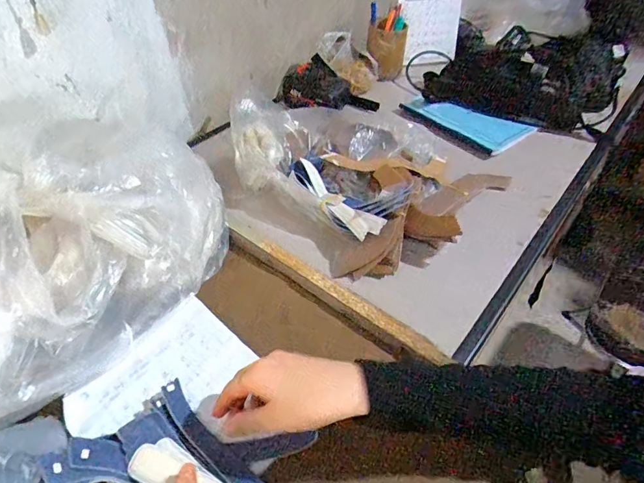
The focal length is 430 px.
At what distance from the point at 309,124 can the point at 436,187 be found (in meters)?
0.230

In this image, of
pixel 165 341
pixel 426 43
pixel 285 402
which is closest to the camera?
pixel 285 402

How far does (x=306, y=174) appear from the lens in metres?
0.589

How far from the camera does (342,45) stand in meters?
0.835

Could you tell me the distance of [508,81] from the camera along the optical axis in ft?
2.745

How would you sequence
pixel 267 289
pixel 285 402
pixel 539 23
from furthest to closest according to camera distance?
pixel 539 23
pixel 267 289
pixel 285 402

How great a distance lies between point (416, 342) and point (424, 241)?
0.134 metres

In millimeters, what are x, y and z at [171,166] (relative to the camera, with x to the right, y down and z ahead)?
(-162, -81, 460)

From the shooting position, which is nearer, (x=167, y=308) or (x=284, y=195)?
(x=167, y=308)

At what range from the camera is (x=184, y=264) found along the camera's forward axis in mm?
479

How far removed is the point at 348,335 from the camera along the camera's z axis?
0.479 meters

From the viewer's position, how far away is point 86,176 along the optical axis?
0.394 metres

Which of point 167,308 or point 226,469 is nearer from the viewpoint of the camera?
point 226,469

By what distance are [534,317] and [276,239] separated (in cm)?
107.4

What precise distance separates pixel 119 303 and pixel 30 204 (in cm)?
12.2

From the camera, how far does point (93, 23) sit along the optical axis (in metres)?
0.549

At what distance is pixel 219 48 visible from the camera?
720 millimetres

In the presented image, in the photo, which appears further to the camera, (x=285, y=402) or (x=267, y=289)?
(x=267, y=289)

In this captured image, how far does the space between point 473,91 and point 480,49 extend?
0.550ft

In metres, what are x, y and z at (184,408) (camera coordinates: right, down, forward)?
(-0.131, 0.159, 0.405)

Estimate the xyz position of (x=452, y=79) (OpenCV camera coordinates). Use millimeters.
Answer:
(262, -325, 851)

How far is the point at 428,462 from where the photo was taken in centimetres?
37.4

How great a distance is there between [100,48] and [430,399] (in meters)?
0.588
